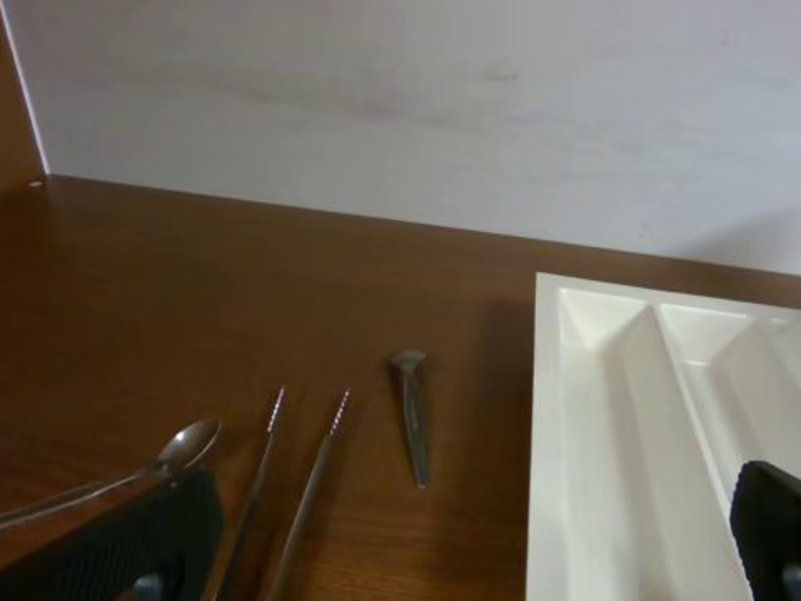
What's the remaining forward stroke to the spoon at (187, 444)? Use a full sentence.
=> Only counting the approach direction, the spoon at (187, 444) is forward of the fingertip plane by 16.7 centimetres.
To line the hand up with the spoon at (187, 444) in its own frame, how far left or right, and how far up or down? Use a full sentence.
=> The sideways and vertical offset from the gripper's axis to the spoon at (187, 444) is 16.6 centimetres left and 13.5 centimetres down.
